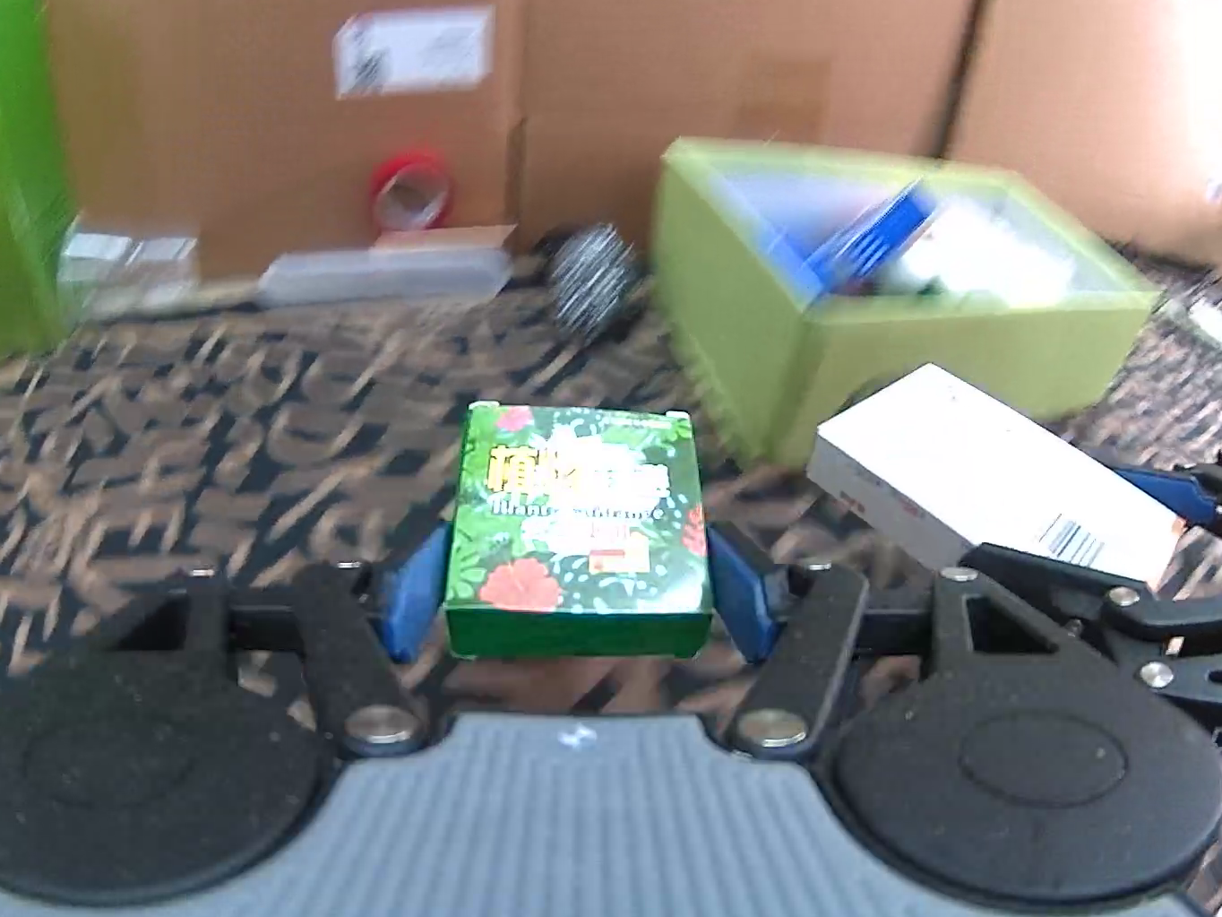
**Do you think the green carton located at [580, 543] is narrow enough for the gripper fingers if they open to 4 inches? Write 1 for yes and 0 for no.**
1

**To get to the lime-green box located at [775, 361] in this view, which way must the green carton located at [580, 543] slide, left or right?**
right

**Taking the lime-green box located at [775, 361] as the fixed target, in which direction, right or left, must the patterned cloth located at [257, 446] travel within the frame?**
right

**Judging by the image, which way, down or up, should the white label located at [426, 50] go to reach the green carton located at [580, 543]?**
down

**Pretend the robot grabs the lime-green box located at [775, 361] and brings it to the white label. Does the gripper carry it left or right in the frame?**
left

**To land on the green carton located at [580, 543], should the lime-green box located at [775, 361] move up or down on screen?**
down

